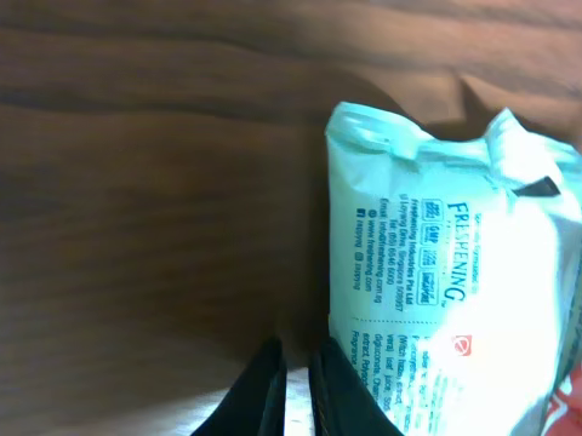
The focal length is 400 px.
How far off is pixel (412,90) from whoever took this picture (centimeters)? Approx. 9.8 centimeters.
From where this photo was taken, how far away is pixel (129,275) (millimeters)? Approx. 87 millimeters.
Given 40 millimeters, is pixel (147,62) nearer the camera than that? No.
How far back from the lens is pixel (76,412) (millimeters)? Approx. 88 millimeters.
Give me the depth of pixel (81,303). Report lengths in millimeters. Approx. 86 millimeters.
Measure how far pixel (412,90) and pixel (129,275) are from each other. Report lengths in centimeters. Approx. 8.1 centimeters.
